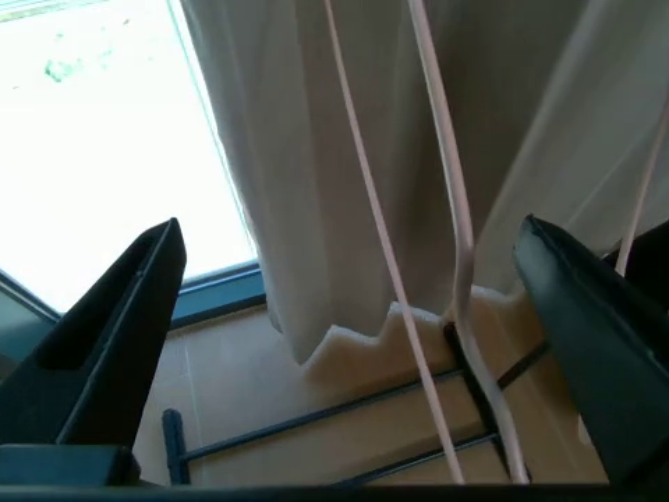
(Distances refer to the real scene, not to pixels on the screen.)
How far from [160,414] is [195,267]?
38.9 centimetres

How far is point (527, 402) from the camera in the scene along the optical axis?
46.21 inches

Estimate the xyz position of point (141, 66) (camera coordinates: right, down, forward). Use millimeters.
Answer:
(-298, -285, 690)

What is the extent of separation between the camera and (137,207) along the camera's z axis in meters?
0.960

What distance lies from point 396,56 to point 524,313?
3.299 ft

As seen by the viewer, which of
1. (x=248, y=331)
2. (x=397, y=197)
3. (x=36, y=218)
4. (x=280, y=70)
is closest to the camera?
(x=280, y=70)

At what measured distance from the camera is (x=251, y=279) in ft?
4.181

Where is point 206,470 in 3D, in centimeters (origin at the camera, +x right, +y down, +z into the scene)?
(-30.9, 53.2, 108.7)

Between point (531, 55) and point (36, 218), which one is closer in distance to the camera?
point (531, 55)

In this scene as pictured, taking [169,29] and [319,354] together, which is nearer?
[169,29]

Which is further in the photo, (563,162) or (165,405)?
(165,405)

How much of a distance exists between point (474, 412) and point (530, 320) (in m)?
0.314

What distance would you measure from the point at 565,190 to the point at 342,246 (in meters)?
0.453

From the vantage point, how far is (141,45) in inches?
26.02

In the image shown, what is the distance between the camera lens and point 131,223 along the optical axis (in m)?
0.998

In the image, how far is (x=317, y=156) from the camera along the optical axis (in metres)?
0.633

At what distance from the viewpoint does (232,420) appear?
1.138 meters

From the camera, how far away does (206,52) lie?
0.425 metres

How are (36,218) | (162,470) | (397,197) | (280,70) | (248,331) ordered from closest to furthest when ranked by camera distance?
1. (280,70)
2. (397,197)
3. (36,218)
4. (162,470)
5. (248,331)

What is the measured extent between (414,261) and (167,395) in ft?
2.360

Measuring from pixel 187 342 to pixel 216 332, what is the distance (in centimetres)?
8.3

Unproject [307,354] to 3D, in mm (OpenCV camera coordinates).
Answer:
(-70, 263, 1152)

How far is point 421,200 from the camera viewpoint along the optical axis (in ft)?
2.761
